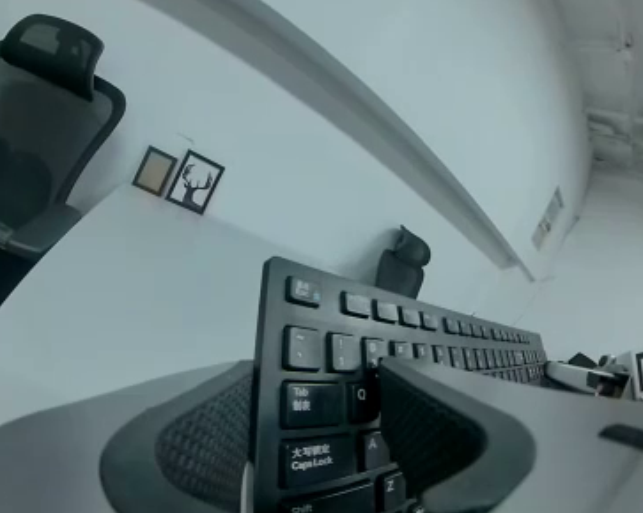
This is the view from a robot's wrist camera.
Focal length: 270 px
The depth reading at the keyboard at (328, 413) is 9.2 centimetres.
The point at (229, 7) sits 59.4 centimetres from the camera.
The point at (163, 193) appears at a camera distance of 78.6 centimetres.
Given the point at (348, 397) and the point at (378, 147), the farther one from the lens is the point at (378, 147).
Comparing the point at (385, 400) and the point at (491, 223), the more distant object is the point at (491, 223).
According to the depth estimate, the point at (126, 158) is 69.5 centimetres from the camera.
